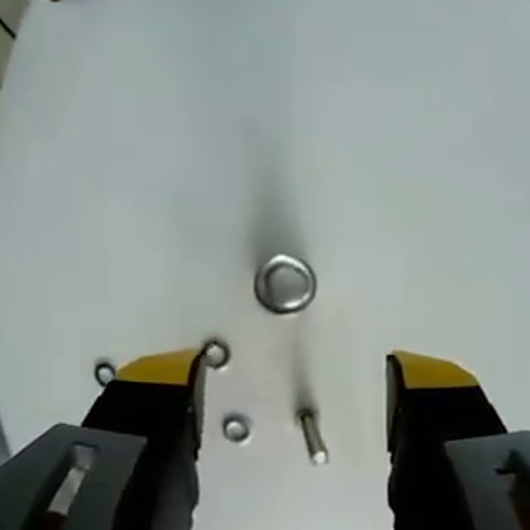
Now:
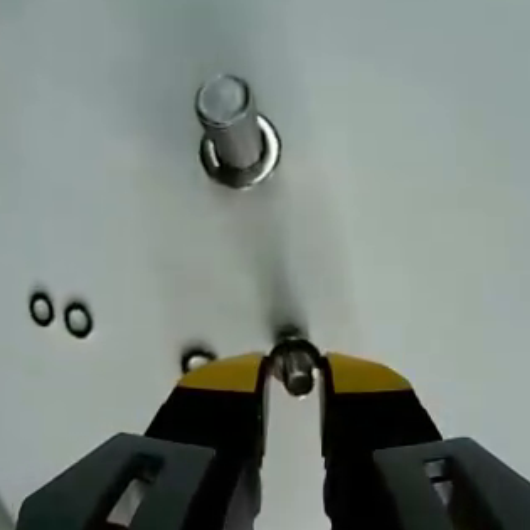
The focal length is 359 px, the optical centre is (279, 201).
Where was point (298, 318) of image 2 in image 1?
[311, 403]
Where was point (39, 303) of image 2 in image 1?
[103, 370]
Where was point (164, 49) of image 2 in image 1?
[220, 174]
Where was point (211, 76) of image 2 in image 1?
[260, 208]
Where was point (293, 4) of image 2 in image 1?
[334, 143]
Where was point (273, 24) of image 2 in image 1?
[315, 163]
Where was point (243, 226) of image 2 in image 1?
[277, 335]
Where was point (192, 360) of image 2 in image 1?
[229, 425]
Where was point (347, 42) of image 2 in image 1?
[374, 187]
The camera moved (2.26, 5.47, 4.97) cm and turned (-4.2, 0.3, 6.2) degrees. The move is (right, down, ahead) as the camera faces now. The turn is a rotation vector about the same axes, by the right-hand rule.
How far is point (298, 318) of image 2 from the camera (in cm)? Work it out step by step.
Same point in image 1: (311, 403)
Lens distortion: too large to triangulate
Depth by eye ≈ 15.7 cm
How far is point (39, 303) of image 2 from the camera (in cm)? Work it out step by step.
Same point in image 1: (103, 370)
Lens distortion: too large to triangulate
Depth by eye ≈ 15.7 cm
